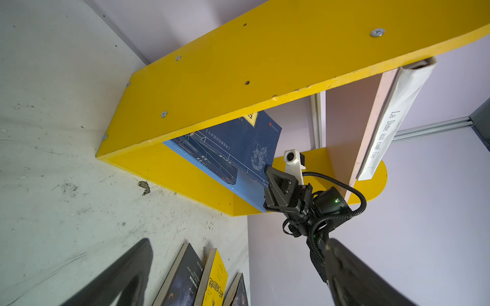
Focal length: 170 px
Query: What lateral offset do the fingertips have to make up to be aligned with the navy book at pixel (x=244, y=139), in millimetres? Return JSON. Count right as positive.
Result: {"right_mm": 10}
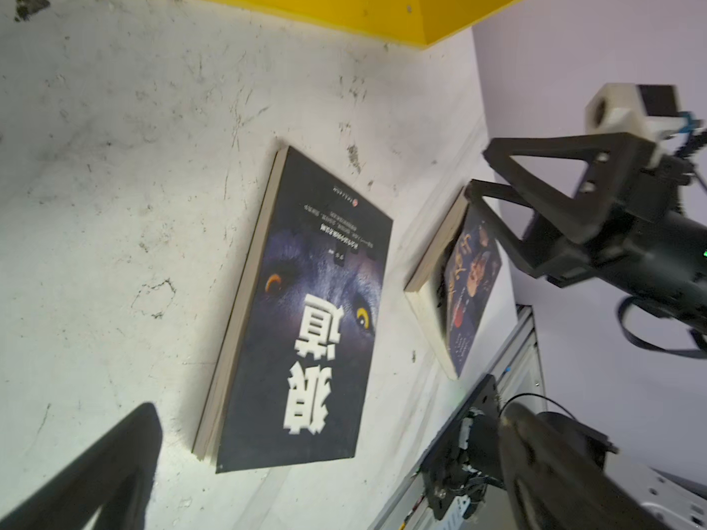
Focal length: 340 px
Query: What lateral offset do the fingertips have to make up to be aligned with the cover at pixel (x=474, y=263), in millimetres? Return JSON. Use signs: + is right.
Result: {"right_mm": 199}
